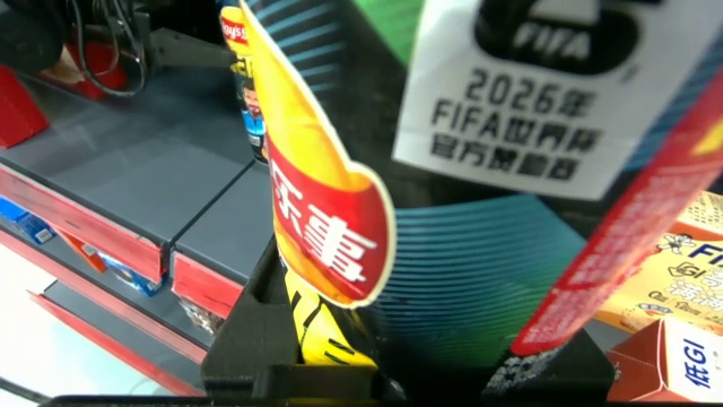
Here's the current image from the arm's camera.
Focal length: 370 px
Euclidean the spot at pixel 628,372–the spot at pixel 694,286 (cm): 14.2
d(the spot at pixel 205,297, the spot at pixel 691,389) (cm): 36.7
measured depth of the spot at pixel 160,276 (cm): 38.2
point-to-point distance the spot at pixel 226,242–the spot at pixel 227,273 (cm): 3.5
lens-to-spot at pixel 226,242 distance (cm): 37.4
greater camera distance (the spot at pixel 205,297, the spot at pixel 691,389): spot at pixel 205,297
excess range of the spot at pixel 694,286 relative to the spot at pixel 628,372 (cm): 8.4
